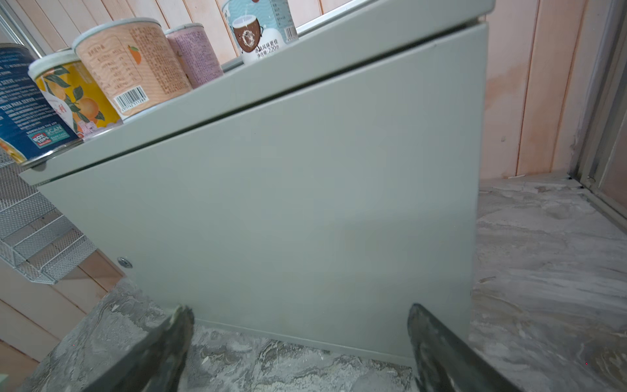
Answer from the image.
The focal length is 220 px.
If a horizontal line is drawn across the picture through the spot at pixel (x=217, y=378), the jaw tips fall above it.
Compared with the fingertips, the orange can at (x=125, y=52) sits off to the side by 140 millimetres to the left.
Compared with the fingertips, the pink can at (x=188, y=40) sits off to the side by 118 millimetres to the left.
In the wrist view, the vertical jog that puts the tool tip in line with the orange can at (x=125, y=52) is 102 millimetres up.
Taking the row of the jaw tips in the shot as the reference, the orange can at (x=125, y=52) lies above it.
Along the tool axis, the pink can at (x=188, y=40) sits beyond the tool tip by 228 millimetres.
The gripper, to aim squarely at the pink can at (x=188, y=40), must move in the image up.
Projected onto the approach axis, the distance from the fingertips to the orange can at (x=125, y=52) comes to 150 millimetres.
